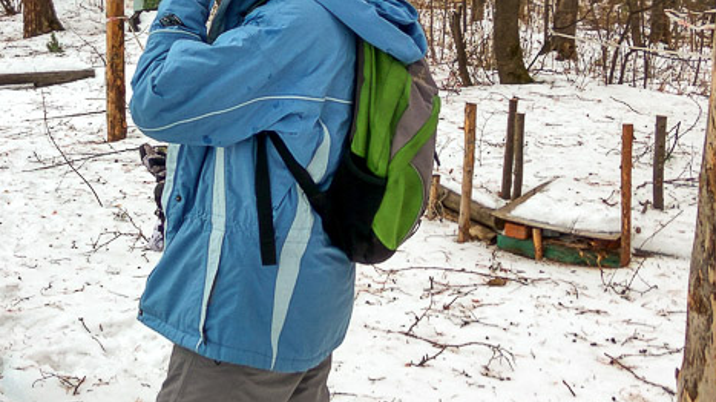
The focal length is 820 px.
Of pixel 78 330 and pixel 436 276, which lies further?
pixel 436 276

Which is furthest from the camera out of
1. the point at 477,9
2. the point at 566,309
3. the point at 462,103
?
the point at 477,9

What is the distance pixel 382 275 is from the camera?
4.90 metres

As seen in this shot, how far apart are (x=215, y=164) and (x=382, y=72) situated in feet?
1.30

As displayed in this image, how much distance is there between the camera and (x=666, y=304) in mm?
4594

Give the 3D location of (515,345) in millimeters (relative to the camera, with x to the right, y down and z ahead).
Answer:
(754, 691, 4076)

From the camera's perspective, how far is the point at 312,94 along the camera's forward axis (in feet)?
5.29

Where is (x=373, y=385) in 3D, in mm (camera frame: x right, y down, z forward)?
(62, 799, 3660)

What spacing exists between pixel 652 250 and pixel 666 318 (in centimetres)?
85

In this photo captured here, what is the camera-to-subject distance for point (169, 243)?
1.75m

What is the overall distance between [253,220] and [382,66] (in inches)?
16.4

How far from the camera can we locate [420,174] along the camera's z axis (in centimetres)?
177

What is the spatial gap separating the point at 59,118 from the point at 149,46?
7.14 metres

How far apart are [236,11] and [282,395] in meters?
0.82

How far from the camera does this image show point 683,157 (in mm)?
6883

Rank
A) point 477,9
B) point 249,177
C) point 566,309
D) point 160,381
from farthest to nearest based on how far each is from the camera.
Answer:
point 477,9
point 566,309
point 160,381
point 249,177

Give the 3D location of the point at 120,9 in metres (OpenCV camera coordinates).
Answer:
(-1.90, -1.53, 6.41)

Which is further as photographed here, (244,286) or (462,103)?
(462,103)

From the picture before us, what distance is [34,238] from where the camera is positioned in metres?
5.20

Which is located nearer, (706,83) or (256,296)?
(256,296)

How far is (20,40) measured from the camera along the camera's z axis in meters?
12.5

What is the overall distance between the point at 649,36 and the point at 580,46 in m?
1.45

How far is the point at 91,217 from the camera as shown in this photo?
5.63 m
